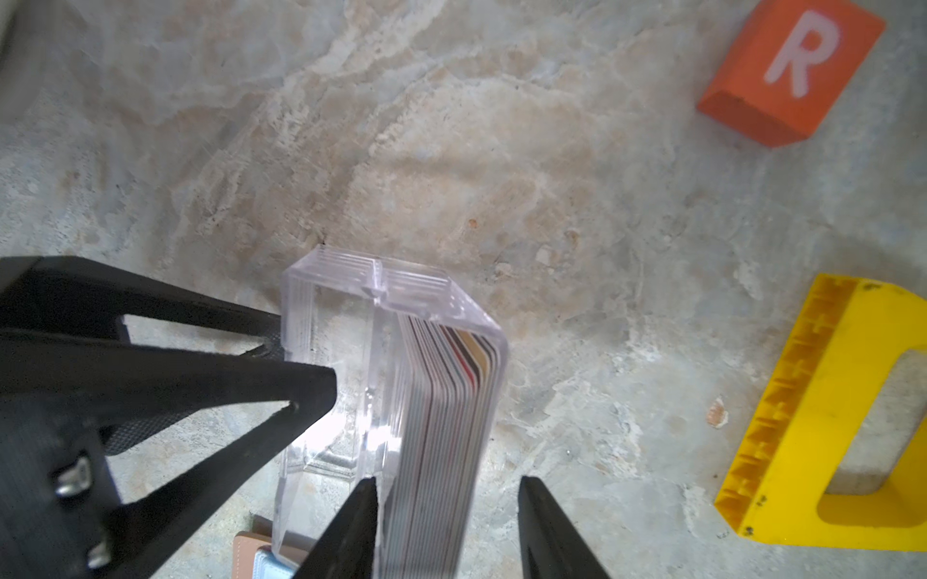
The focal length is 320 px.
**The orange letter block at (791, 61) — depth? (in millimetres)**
93 mm

